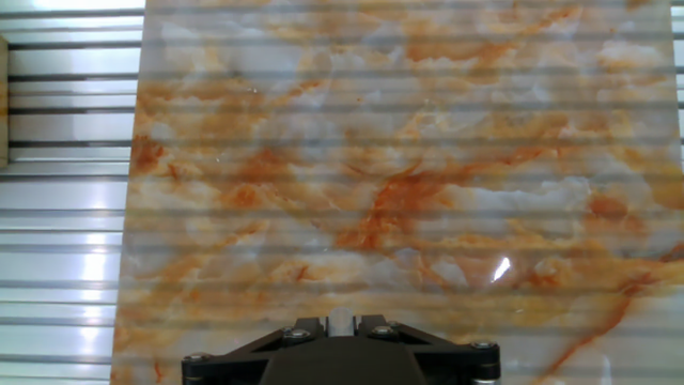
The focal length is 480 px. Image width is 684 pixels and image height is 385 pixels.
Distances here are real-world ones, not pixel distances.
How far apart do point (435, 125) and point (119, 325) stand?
41.2 centimetres

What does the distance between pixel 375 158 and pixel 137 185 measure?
272 mm

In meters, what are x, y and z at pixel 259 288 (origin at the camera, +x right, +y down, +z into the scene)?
(-0.095, 0.097, 0.526)

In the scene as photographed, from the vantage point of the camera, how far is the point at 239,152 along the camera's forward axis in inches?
21.64

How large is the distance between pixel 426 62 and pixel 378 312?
28.5 cm

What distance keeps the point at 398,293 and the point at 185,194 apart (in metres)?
0.262

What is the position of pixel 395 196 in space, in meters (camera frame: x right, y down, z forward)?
(0.055, -0.004, 0.532)

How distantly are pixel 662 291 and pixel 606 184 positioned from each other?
0.123 m

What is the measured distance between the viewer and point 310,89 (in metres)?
0.555

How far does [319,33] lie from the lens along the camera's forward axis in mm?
564

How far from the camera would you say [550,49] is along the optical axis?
0.545 metres

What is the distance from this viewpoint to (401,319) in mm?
513

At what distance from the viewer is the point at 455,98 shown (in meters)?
0.543

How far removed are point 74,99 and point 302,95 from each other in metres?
0.271

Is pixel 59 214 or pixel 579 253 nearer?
pixel 579 253

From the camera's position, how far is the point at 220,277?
0.530m

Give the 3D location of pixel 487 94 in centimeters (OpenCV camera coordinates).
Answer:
(15.8, -11.7, 54.2)

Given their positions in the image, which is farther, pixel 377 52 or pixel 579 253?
pixel 377 52

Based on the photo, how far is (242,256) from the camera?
0.532 metres

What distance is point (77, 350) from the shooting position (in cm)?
52.9
